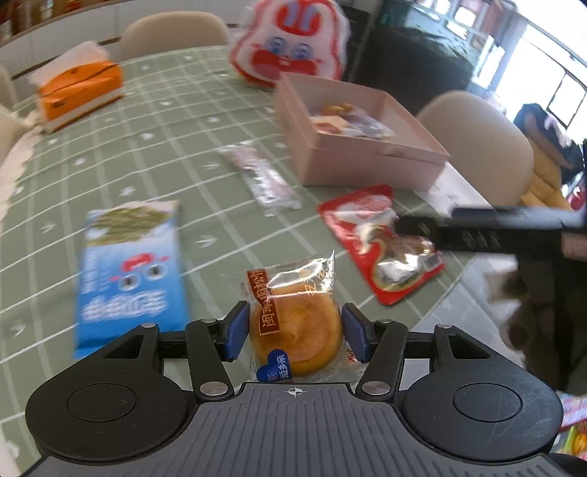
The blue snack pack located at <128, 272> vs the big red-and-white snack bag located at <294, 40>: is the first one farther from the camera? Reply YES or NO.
NO
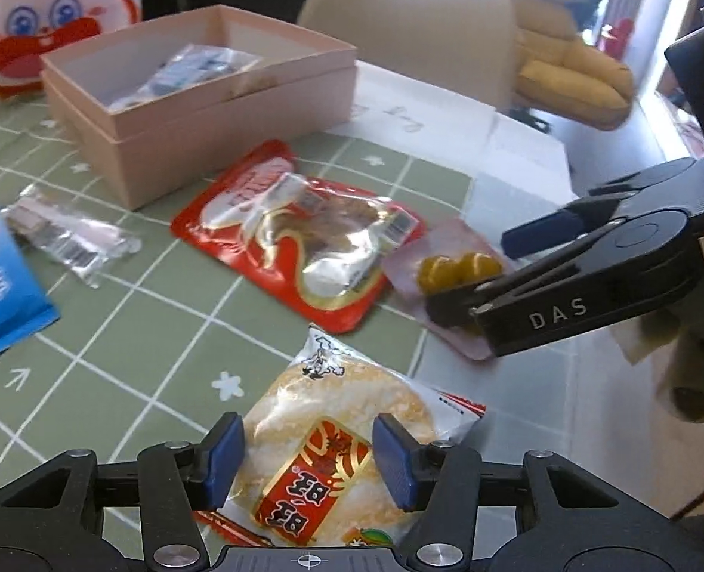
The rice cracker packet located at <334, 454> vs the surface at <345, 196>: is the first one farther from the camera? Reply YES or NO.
NO
